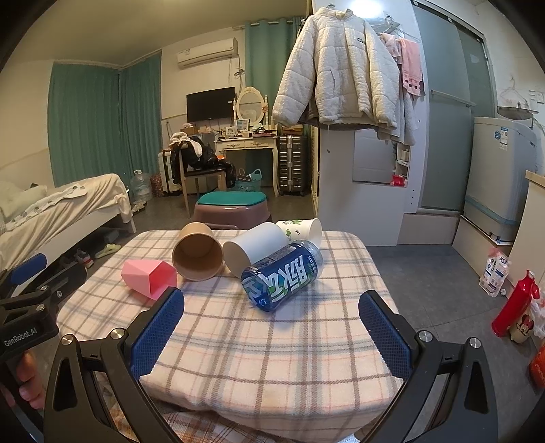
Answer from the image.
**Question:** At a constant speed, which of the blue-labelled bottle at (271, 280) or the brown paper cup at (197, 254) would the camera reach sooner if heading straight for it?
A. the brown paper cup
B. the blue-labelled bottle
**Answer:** B. the blue-labelled bottle

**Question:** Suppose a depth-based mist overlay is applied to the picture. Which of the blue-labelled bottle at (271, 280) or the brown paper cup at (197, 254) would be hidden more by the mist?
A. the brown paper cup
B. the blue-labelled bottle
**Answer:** A. the brown paper cup

